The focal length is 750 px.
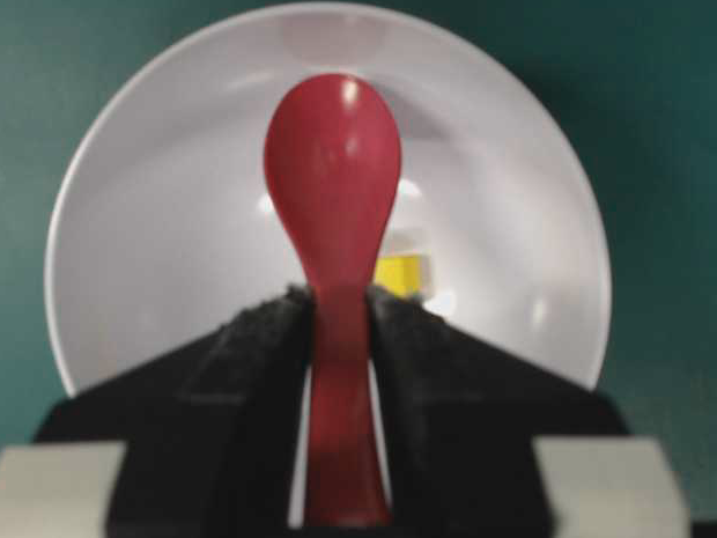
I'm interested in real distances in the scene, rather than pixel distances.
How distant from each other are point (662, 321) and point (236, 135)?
16.3cm

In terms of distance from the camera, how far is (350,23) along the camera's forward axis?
0.696ft

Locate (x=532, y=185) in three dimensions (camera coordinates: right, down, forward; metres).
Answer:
(0.051, -0.025, 0.222)

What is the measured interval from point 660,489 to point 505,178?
0.170 metres

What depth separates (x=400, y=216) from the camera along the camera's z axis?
262mm

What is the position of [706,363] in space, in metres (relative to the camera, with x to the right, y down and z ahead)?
(0.124, 0.034, 0.269)

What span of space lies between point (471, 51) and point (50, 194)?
0.572 feet

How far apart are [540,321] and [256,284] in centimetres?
9.9

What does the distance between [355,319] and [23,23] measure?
206 millimetres

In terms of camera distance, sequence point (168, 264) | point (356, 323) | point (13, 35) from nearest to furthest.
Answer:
point (356, 323) → point (168, 264) → point (13, 35)

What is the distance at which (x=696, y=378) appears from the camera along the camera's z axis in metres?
0.270

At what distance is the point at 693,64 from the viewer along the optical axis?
0.860 feet

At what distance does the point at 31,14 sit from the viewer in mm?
284

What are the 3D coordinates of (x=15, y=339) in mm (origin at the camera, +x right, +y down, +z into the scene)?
(-136, 28, 296)

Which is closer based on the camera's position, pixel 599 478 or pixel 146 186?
pixel 599 478

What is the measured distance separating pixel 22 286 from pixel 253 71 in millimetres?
136

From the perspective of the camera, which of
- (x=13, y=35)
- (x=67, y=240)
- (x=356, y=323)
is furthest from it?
(x=13, y=35)

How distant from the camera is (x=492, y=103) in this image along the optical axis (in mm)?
218

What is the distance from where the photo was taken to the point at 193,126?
23.8cm

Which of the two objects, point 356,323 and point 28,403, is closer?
point 356,323

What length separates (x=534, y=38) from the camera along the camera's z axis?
26.7 cm

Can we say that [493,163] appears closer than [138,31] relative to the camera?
Yes

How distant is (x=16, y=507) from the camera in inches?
2.66
